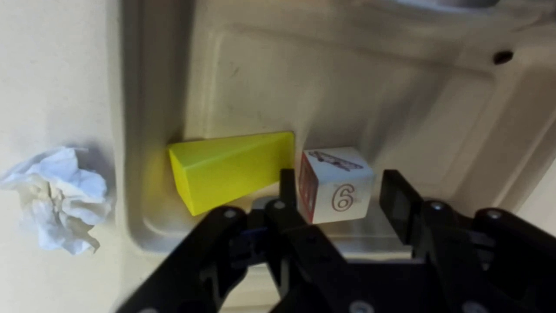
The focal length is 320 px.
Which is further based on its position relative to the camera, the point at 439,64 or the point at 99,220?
the point at 439,64

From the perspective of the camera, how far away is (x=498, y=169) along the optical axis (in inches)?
7.92

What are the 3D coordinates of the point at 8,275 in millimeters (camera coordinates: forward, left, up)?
(184, 157, -68)

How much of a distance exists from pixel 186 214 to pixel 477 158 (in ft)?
0.609

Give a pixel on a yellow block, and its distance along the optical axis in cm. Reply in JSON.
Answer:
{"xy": [234, 167], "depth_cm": 15.6}

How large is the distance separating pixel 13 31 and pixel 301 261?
14.2 cm

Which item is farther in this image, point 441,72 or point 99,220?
point 441,72

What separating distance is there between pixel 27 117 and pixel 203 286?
0.121 meters

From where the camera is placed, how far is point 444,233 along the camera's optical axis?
0.334 feet

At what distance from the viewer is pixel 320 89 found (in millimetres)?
165

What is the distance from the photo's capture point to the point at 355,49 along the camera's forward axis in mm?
158

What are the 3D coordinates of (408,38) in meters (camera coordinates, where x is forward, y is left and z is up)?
(0.159, -0.064, 0.060)

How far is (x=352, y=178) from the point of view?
0.509 feet

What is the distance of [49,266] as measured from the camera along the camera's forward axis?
187 millimetres

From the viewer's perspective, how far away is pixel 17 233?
0.563 feet

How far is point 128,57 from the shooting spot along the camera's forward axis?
112 millimetres

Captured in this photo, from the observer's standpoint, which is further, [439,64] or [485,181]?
[485,181]

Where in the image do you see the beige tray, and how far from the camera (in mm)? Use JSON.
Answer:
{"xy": [347, 86], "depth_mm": 167}

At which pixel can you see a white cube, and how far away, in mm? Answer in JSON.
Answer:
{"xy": [341, 187], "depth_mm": 157}
